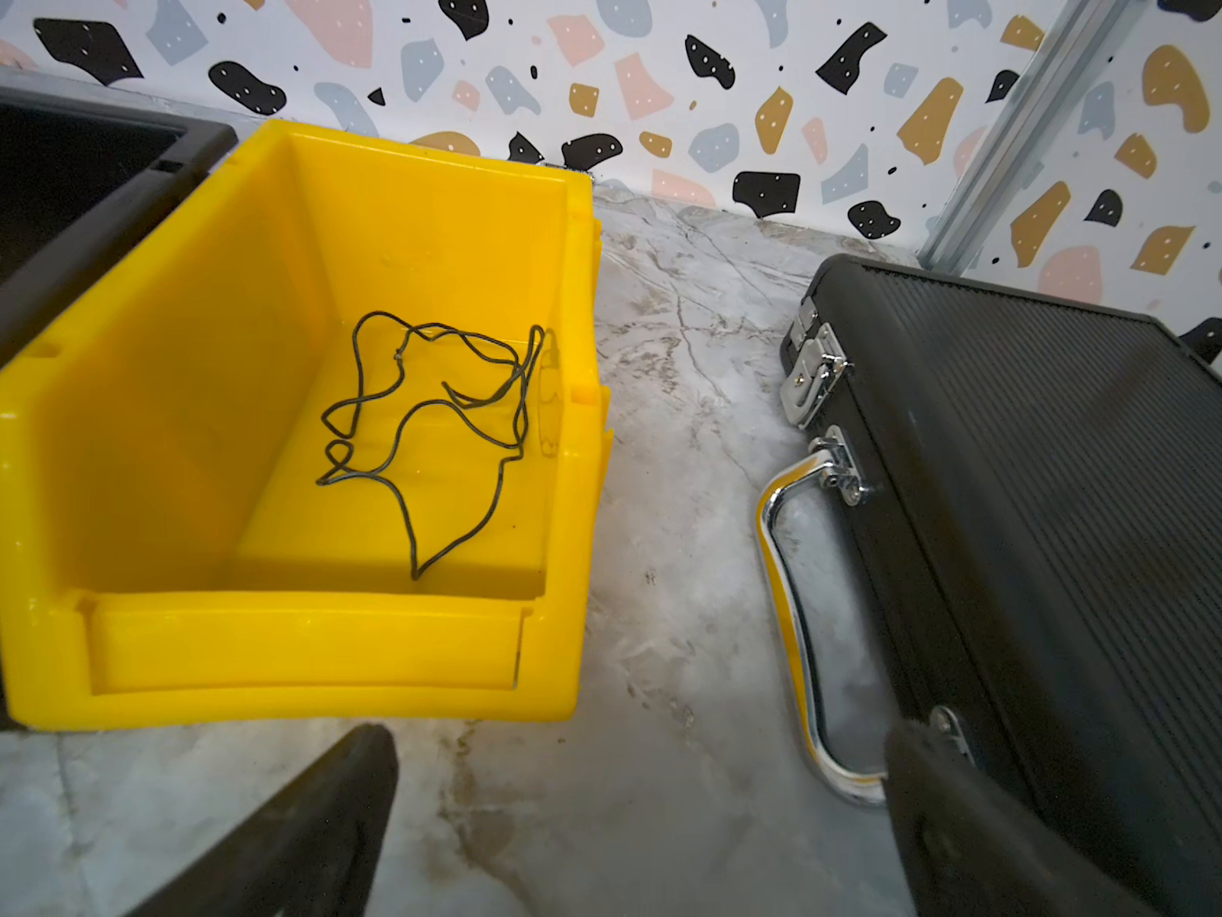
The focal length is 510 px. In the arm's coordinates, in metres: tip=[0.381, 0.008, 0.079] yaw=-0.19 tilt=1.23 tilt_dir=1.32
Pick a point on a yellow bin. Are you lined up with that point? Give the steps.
Yellow bin: pixel (114, 437)
Where the gripper would land, going straight down: (602, 824)
Gap right in the picture: about -0.123 m
Gap up in the picture: about 0.053 m
Picture right, in the arm's axes = (cos(yaw), sin(yaw)) = (cos(-0.19), sin(-0.19)) = (0.982, -0.189)
Picture up, in the arm's axes = (-sin(yaw), cos(yaw)) = (0.189, 0.982)
Move = gap right * picture right + gap up * picture up = -0.123 * (0.982, -0.189) + 0.053 * (0.189, 0.982) = (-0.111, 0.075) m
Goal = tip + move = (0.381, 0.008) + (-0.111, 0.075) = (0.270, 0.083) m
Distance to move = sqrt((-0.111)^2 + 0.075^2) = 0.134 m
Lined up (within 0.02 m)? 0.134 >= 0.02, so no
